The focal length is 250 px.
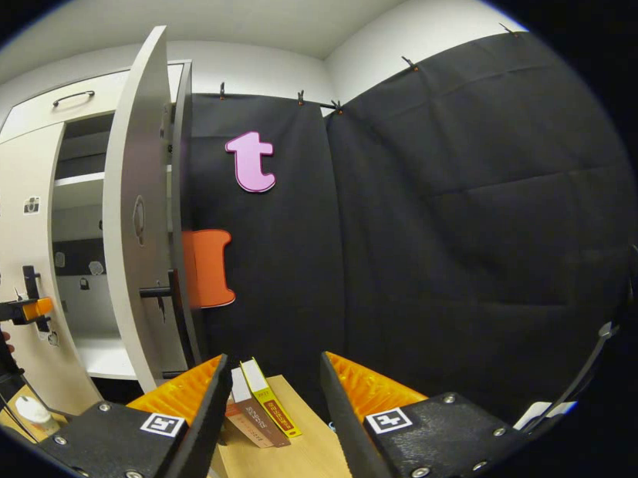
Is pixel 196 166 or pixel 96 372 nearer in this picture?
pixel 96 372

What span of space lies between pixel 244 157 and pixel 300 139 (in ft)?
0.809

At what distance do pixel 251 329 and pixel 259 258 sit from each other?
26.2 centimetres

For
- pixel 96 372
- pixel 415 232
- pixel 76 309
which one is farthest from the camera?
pixel 415 232

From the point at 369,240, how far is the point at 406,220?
0.175 m

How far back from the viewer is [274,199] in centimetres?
77.9

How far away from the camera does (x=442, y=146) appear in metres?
0.739

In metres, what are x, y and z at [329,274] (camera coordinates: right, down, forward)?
(0.039, 0.147, 0.891)

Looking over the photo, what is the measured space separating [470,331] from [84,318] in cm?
122.4

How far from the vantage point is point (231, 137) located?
0.711 m

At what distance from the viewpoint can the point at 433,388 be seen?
0.699 metres

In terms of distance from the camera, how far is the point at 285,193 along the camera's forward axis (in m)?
0.799

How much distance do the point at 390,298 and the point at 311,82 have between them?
151.7 centimetres

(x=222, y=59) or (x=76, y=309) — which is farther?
(x=222, y=59)

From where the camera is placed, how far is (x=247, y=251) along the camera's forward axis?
721 millimetres

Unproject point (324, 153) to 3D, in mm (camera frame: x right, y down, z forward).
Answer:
(31, -371, 893)

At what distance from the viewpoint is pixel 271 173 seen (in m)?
0.793

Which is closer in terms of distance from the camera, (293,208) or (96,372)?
(96,372)

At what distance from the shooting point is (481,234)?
2.174 ft

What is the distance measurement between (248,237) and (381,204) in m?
0.527

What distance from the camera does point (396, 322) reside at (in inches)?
34.08

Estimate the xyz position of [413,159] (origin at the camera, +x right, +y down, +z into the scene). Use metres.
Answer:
(0.361, -0.330, 0.829)

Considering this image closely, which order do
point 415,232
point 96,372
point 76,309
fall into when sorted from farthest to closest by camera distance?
point 415,232
point 76,309
point 96,372
